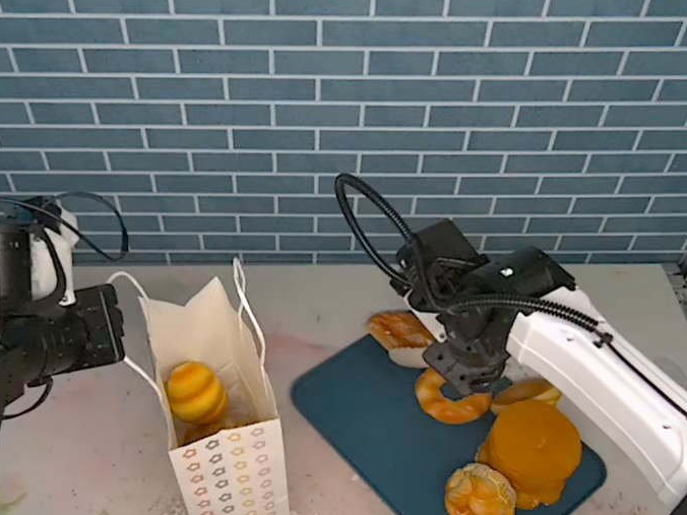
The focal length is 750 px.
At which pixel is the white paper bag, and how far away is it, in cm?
(225, 434), 72.6 cm
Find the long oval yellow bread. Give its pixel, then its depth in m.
(197, 400), 0.899 m
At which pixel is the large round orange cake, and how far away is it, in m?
(537, 445), 0.923 m
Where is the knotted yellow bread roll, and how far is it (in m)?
(480, 496), 0.893 m
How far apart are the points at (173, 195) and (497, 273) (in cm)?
69.5
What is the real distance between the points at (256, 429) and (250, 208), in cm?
55.6
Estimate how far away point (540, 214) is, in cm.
120.5
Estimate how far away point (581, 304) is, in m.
0.59
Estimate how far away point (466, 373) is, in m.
0.79
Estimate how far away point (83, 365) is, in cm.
63.3
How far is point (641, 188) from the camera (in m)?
1.17
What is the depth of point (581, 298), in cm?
60.1
